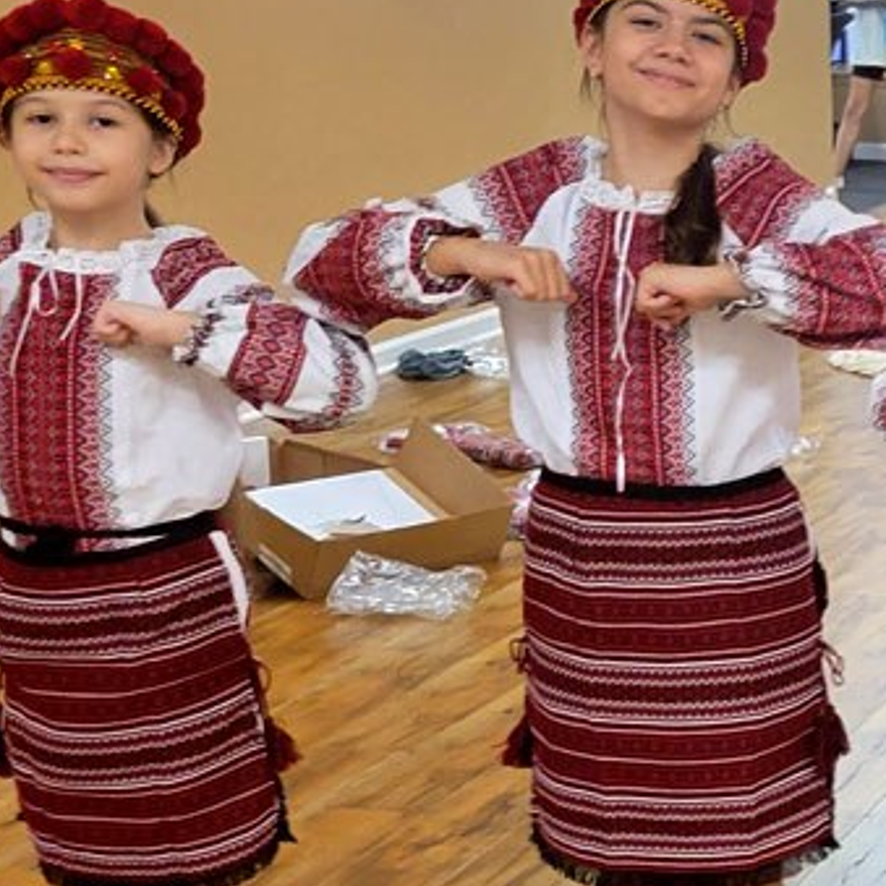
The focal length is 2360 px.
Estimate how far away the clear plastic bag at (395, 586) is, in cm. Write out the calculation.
Edges: (334, 581), (476, 599)
Real span ≈ 28.7 cm
Span in pixels = √((476 − 334)² + (599 − 581)²) = 143 px
Depth = focal length × real span ÷ span in pixels = 2360 × 28.7 ÷ 143 = 473.7 cm
